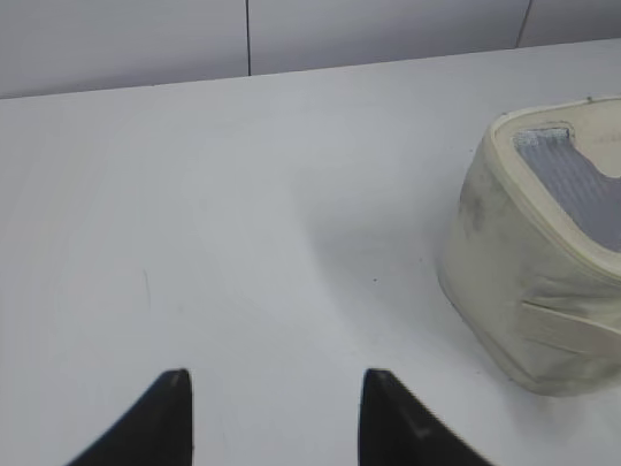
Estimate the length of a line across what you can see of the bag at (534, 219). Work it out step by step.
Actual size ≈ 19.3 cm
Endpoints: (534, 109), (534, 391)
Size in the image = 391 - 109 = 282 px
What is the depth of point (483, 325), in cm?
41.4
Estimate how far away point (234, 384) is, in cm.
40.6
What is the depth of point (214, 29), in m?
0.710
